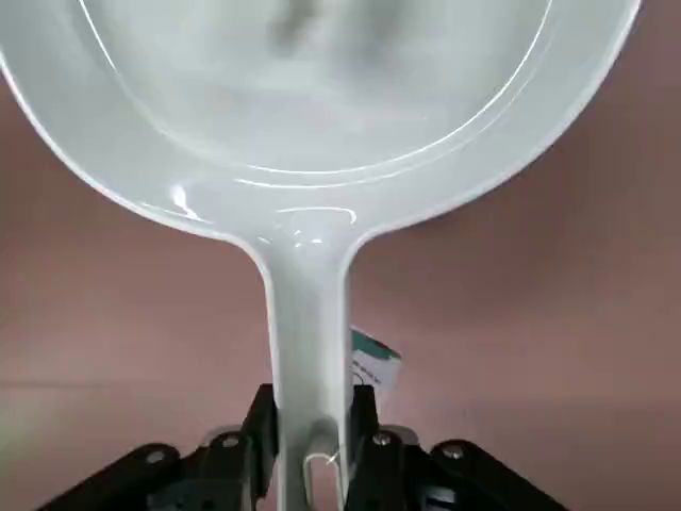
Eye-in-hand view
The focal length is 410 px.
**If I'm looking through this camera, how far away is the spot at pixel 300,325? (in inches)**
5.8

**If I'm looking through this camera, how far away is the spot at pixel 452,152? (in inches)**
6.8

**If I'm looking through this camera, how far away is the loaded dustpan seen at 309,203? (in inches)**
6.8

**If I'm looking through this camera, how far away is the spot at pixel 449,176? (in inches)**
6.1

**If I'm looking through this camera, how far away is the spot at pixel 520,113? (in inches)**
6.0

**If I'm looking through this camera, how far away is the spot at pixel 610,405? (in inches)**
10.9

